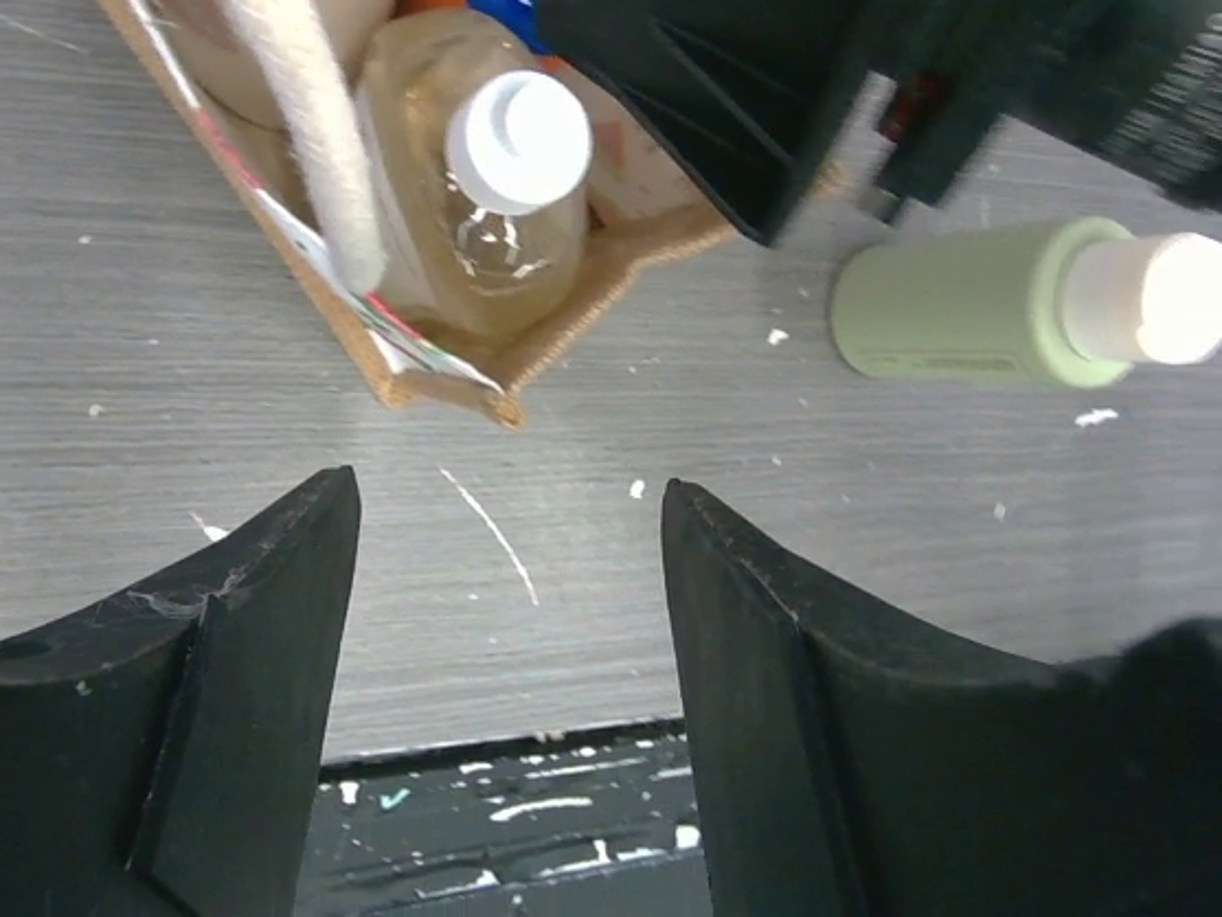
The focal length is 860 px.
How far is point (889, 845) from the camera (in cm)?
6.4
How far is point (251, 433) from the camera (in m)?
0.352
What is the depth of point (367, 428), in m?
0.368
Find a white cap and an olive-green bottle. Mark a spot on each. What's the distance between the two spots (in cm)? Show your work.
White cap: at (516, 139), depth ≈ 19.0 cm
Olive-green bottle: at (1078, 301), depth ≈ 32.3 cm
Offset across the image ≈ 21.3 cm
Depth offset = 32.3 - 19.0 = 13.3 cm
Straight-line distance = sqrt(offset across the image^2 + depth offset^2) = sqrt(21.3^2 + 13.3^2) = 25.1 cm
